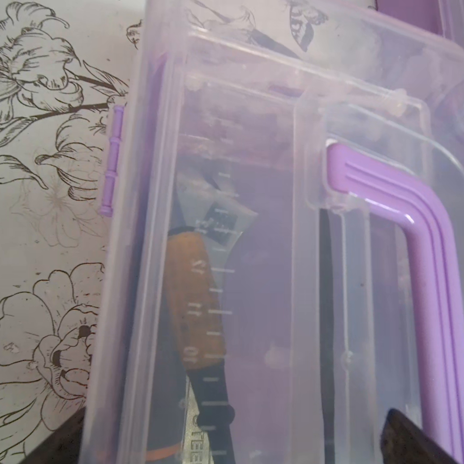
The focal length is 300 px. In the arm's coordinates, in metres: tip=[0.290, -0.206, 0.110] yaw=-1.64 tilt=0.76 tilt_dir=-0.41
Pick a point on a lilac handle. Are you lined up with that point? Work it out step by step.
Lilac handle: pixel (430, 280)
Going straight down, the gripper lands at: (192, 379)
Offset right in the image: about 0.060 m
Offset up in the image: about 0.043 m
Image right, in the arm's axes = (cos(yaw), sin(yaw)) = (cos(-1.64), sin(-1.64)) = (-0.069, -0.998)
Image up, in the arm's axes = (-sin(yaw), cos(yaw)) = (0.998, -0.069)
Move = offset right * image right + offset up * image up = 0.060 * (-0.069, -0.998) + 0.043 * (0.998, -0.069) = (0.039, -0.063) m
Goal = tip + move = (0.290, -0.206) + (0.039, -0.063) = (0.329, -0.269) m
Distance to move = sqrt(0.039^2 + (-0.063)^2) = 0.074 m
Lined up (within 0.02 m)? 0.074 >= 0.02, so no
